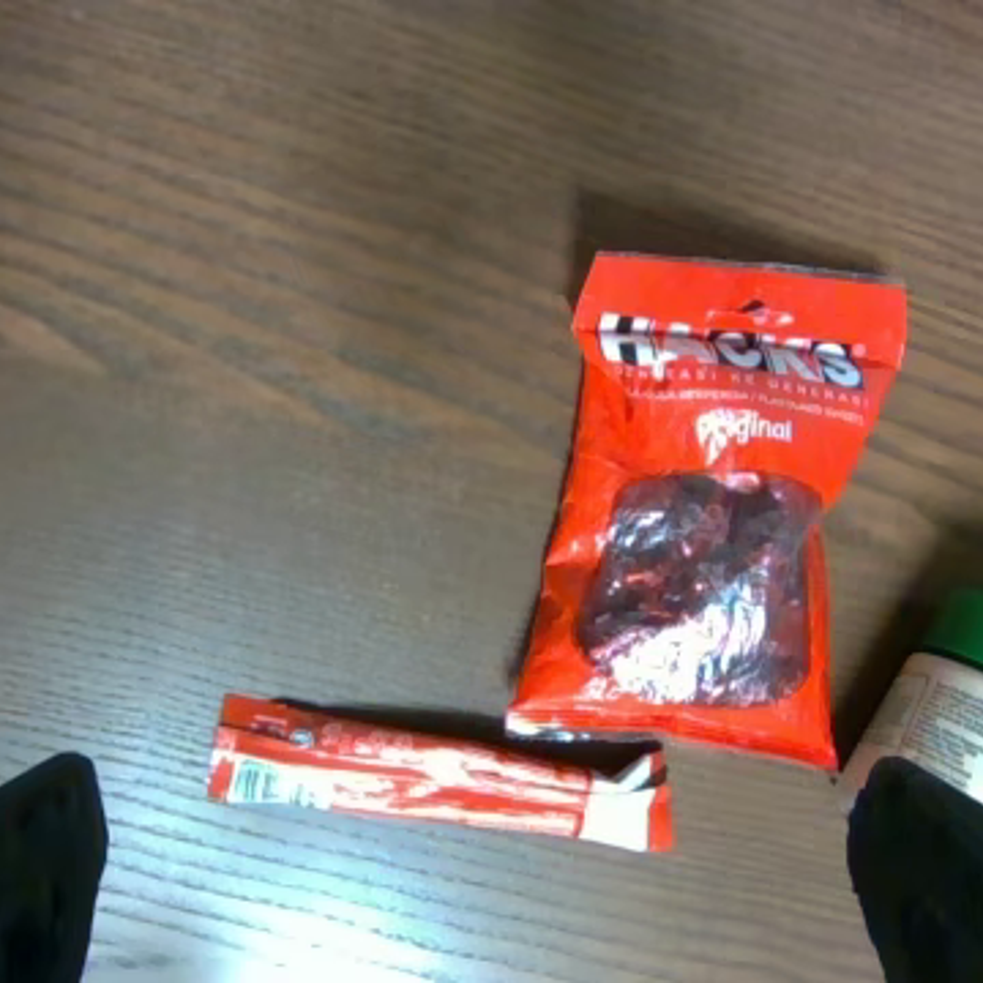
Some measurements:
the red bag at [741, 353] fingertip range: 21.5 cm.
